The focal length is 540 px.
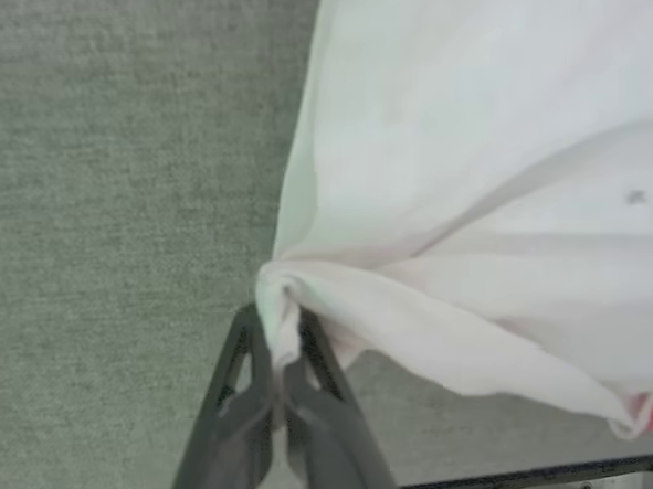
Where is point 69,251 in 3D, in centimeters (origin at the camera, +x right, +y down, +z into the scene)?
(-5.5, 0.1, 11.3)

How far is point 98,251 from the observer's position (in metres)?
0.113

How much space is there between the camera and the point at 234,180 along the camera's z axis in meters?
0.109

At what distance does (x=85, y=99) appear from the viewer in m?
0.102

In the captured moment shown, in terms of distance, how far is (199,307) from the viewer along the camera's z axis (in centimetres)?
11.9

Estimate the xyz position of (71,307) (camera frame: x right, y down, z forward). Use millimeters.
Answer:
(-56, 14, 116)

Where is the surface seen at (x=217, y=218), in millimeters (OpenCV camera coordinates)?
(-23, -5, 112)

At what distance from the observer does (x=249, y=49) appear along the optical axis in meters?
0.098

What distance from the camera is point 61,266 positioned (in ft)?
0.372

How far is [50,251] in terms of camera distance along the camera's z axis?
112 mm

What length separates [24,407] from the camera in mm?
121

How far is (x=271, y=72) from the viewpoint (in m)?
0.100
